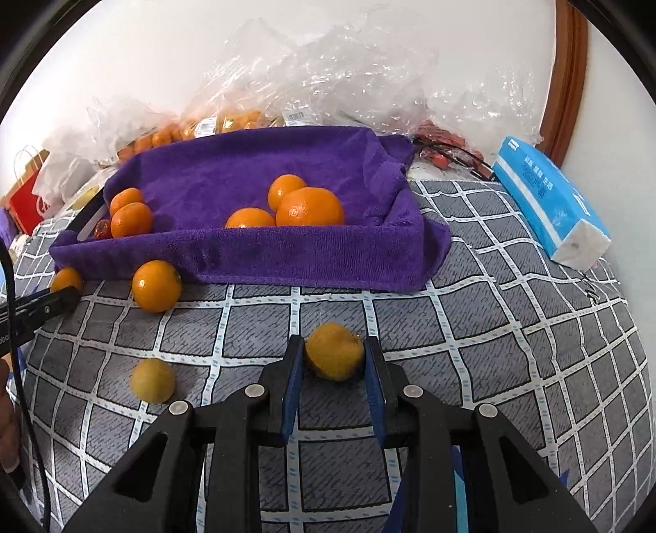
Reading the image line by line, starting at the top like a page of text, which of the yellowish fruit at (335, 352) or the blue tissue pack comes earlier?
Answer:
the blue tissue pack
If x increases rightward in the image, is the image x of the mandarin at (308, 206) minus the image x of the blue tissue pack positive or negative?
Answer:
negative
Would the blue tissue pack have to move rightward in the image to sit directly above or below the yellowish fruit at (335, 352)?
Answer:
no
Were both items moved onto the same ray from the camera without changing their distances, which would be the occluded one, the yellowish fruit at (335, 352) or the blue tissue pack?
Answer:
the blue tissue pack
Which of the yellowish fruit at (335, 352) or the blue tissue pack would a ball rolled straight from the camera at constant speed take longer to hit, if aimed at each in turn?
Answer:
the blue tissue pack
